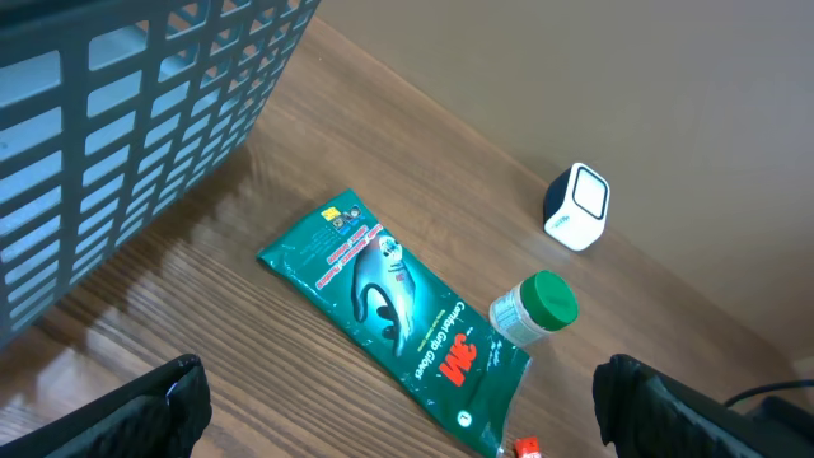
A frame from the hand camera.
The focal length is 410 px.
Tell me whether the jaws would still fall short of the bottle once pushed 10 cm along their axis.
a) No b) Yes
=> b)
If the end effector wanted to touch the grey grid, how should it shift along each of its own axes?
a) right by 16.2 cm, then up by 0.3 cm, then forward by 12.8 cm b) left by 16.2 cm, then up by 0.3 cm, then forward by 12.8 cm
=> b)
Does reaching the bottle mean moving the hand left or right?
a) right b) left
=> a)
